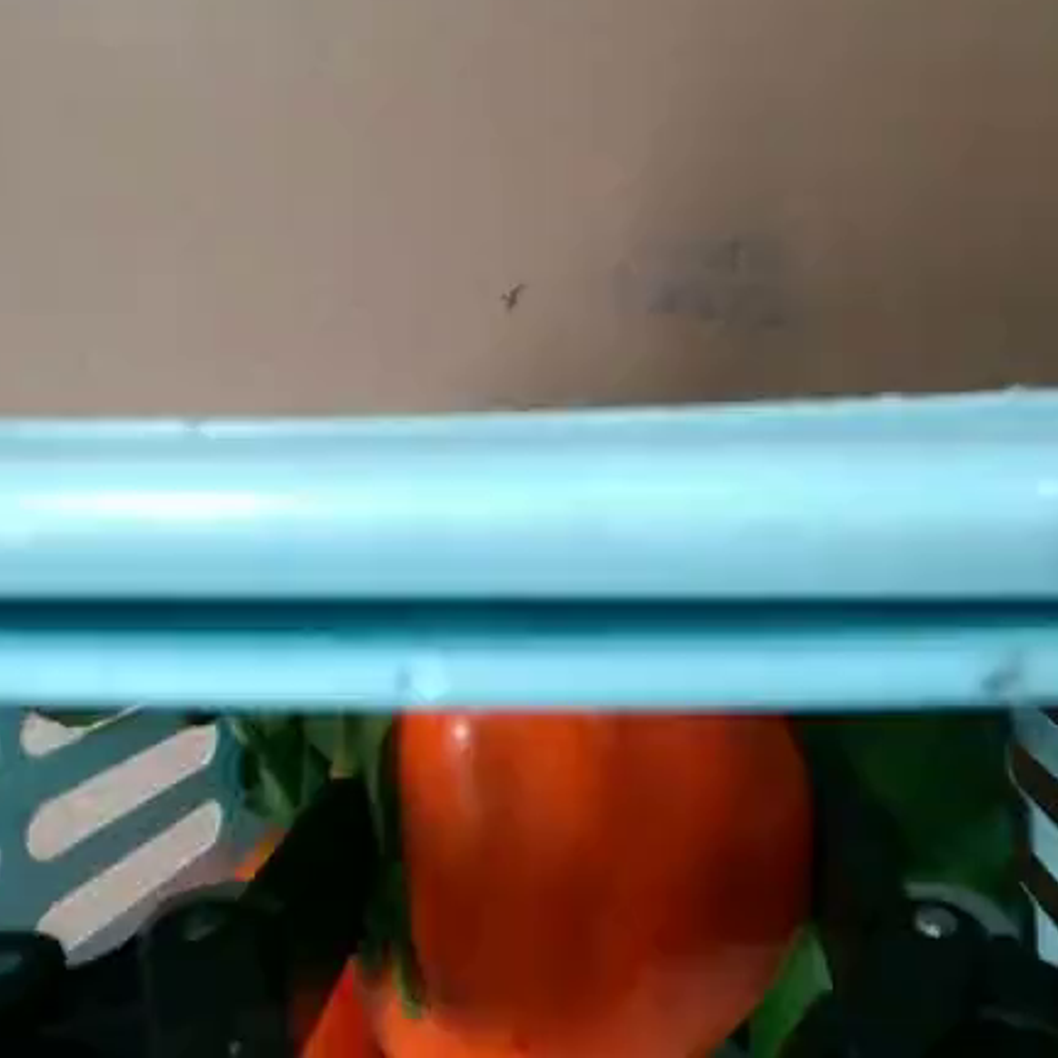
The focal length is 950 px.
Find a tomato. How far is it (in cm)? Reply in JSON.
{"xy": [601, 865], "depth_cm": 11.7}
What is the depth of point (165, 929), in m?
0.101
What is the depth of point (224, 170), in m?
0.197
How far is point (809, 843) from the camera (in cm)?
13.4
